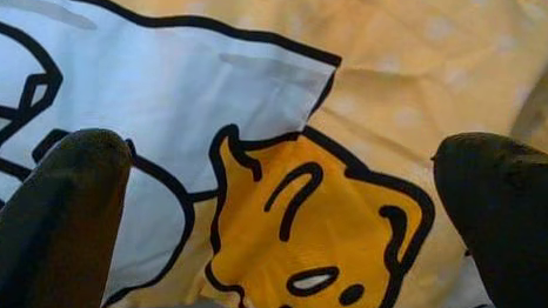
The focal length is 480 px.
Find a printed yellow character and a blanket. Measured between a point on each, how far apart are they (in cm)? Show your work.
Printed yellow character: at (318, 235), depth ≈ 23.4 cm
Blanket: at (300, 6), depth ≈ 24.8 cm
Difference across the image ≈ 11.6 cm
Depth difference = 24.8 - 23.4 = 1.4 cm
Total distance = √(difference across the image² + depth difference²) = √(11.6² + 1.4²) = 11.7 cm
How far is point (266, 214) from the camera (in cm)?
25.3
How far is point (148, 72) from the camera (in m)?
0.240
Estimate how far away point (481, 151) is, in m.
0.089
